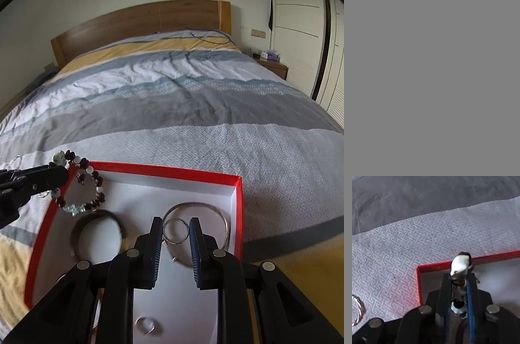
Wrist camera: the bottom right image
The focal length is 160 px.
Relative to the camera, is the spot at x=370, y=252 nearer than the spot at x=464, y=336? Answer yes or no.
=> No
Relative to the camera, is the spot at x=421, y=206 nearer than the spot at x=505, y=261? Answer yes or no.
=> No
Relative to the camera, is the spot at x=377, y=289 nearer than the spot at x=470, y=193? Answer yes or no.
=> Yes
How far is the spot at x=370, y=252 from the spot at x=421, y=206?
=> Around 10.1 cm
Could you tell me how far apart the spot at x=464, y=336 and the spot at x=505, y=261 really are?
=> Around 9.7 cm
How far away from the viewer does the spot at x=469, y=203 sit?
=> Around 23.9 cm
